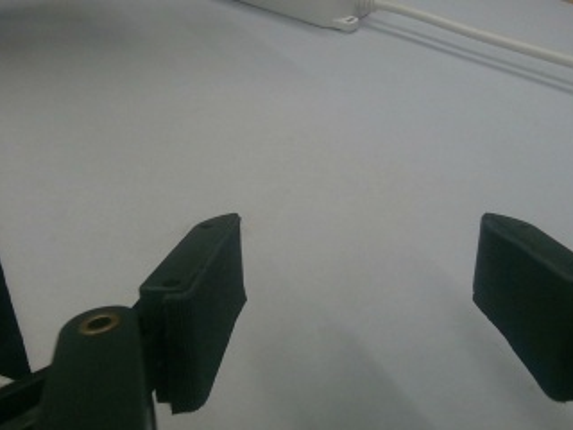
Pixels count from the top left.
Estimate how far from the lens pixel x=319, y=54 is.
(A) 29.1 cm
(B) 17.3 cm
A
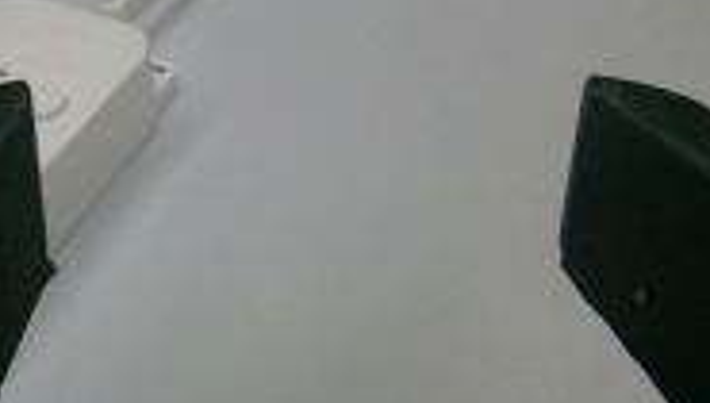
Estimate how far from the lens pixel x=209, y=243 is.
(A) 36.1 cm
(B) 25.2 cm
B
